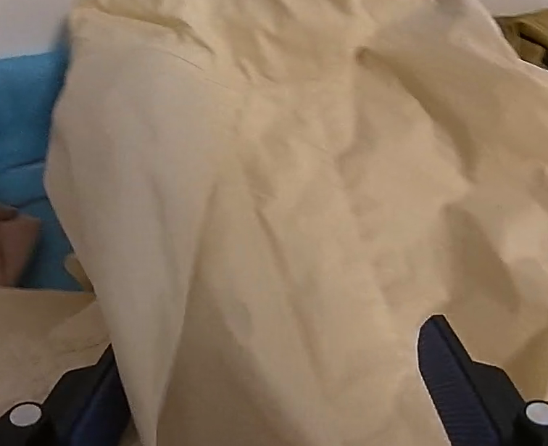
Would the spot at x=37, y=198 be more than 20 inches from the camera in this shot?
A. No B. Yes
A
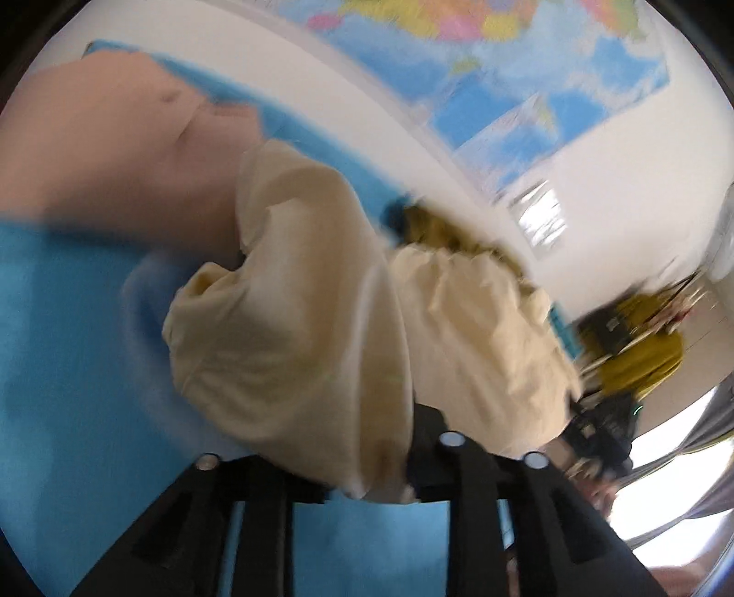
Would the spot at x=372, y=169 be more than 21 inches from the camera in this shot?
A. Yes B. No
B
